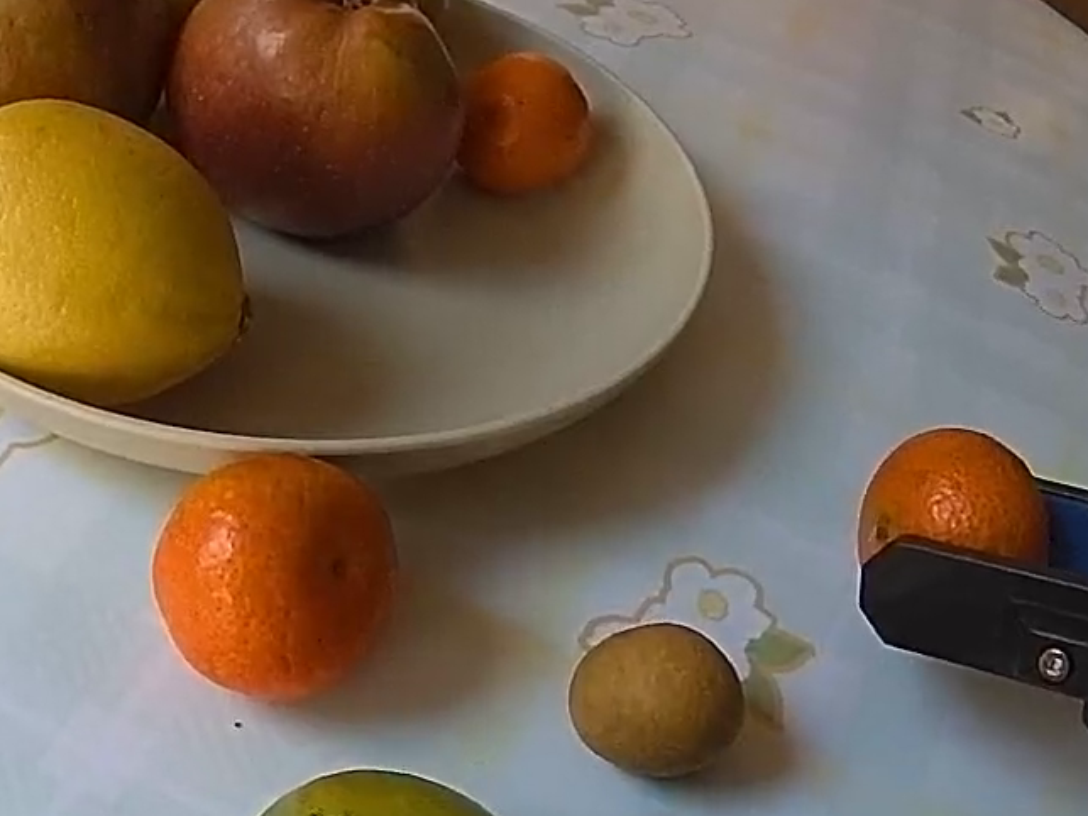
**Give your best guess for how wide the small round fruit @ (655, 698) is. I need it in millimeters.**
About 27 millimeters.

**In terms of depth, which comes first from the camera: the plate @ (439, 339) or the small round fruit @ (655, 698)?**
It looks like the small round fruit is nearer.

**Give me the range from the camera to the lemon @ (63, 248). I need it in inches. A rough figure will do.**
About 8 inches.

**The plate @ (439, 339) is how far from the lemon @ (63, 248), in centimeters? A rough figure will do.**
Approximately 9 centimeters.

